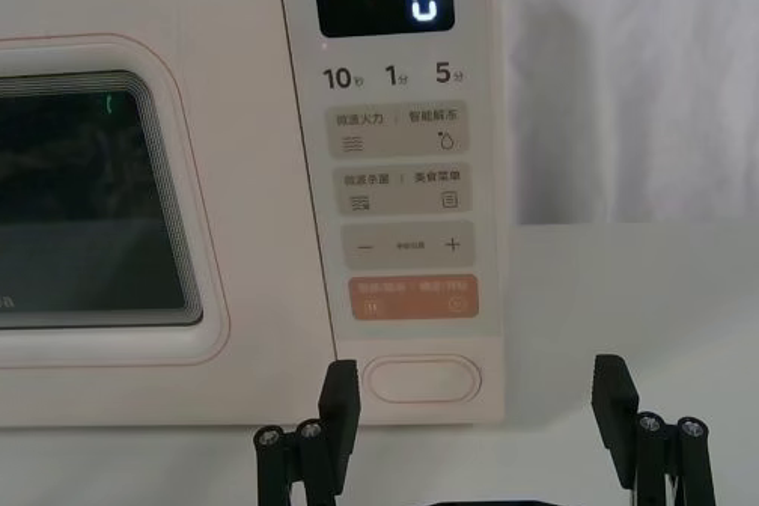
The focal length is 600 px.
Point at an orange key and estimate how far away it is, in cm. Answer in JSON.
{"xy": [413, 298], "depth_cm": 27.2}
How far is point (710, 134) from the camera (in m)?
0.590
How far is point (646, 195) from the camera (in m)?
0.615
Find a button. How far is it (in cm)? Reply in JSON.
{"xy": [422, 380], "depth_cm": 28.8}
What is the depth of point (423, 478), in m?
0.285
